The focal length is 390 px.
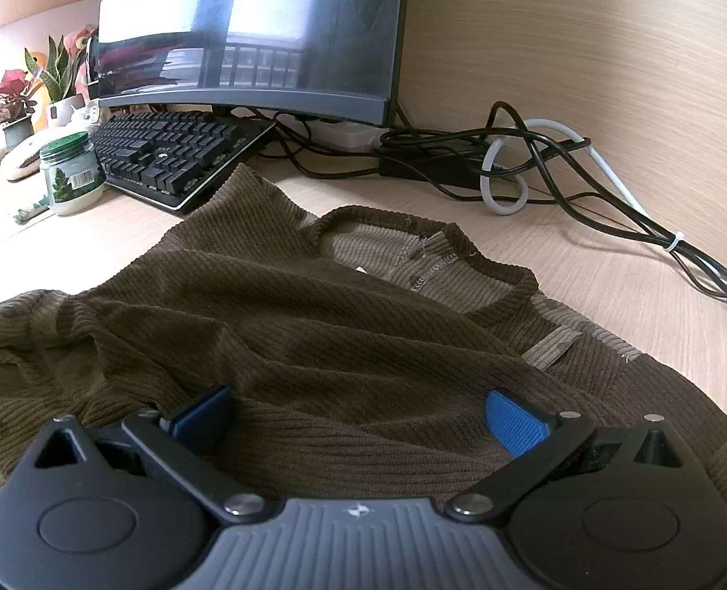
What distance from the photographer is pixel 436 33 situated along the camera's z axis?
0.344m

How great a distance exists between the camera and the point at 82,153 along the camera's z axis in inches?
12.59

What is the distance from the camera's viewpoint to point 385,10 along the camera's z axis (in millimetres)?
165

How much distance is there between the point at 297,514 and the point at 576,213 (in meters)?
0.289

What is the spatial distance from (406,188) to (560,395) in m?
0.264

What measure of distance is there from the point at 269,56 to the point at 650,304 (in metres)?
0.326

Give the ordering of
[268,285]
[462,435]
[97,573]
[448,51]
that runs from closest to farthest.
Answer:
1. [97,573]
2. [462,435]
3. [268,285]
4. [448,51]

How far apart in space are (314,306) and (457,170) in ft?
0.820

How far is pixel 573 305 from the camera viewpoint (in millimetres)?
218

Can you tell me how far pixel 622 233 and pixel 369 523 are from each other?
30.1 cm

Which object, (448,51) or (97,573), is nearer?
(97,573)

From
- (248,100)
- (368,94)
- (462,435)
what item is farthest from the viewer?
(248,100)

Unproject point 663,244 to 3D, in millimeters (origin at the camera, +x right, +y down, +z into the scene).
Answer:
(248, -44, 244)

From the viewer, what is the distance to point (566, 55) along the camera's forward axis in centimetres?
26.6

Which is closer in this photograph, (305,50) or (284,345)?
(284,345)

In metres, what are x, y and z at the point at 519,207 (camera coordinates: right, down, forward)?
(0.138, -0.078, 0.315)

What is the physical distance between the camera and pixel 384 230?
0.239 metres

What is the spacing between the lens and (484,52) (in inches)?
12.64

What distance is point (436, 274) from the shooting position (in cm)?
21.4

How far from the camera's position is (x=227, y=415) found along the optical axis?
11.9cm

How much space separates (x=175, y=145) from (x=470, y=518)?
0.425 m

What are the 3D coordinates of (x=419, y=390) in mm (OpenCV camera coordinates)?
(20, 34, 135)

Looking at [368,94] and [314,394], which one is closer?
[314,394]
